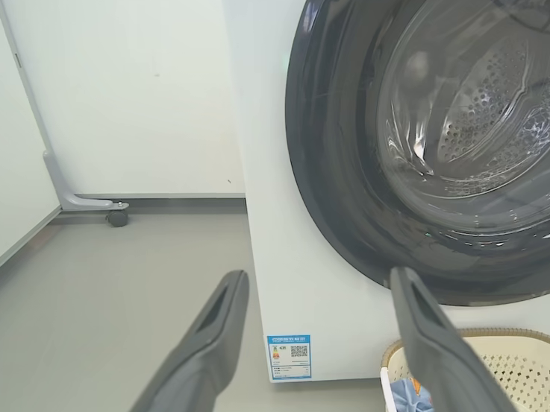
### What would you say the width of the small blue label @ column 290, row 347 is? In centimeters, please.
6.4 centimeters.

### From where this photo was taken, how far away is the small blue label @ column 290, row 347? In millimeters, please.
559 millimeters.

